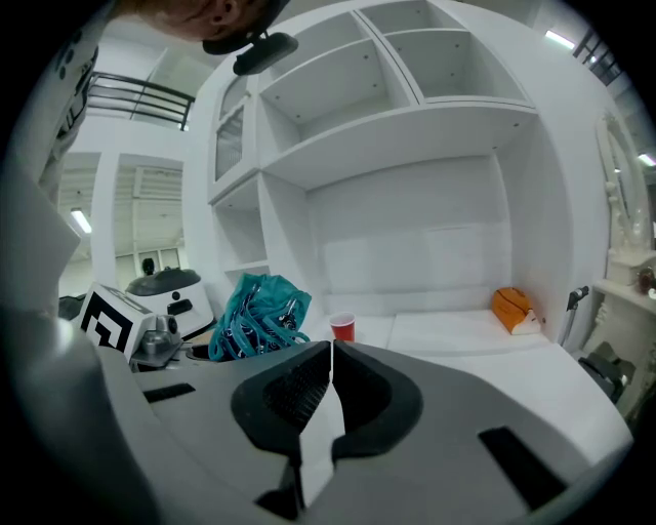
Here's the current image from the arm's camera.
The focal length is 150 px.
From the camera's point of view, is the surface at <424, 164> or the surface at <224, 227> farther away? surface at <224, 227>
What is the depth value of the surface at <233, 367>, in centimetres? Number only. 6.3
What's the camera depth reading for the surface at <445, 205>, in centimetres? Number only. 41.1
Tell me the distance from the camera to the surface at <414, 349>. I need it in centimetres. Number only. 32.0
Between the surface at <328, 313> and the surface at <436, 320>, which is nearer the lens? surface at <436, 320>
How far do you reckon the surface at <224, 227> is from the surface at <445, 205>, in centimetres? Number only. 79.2
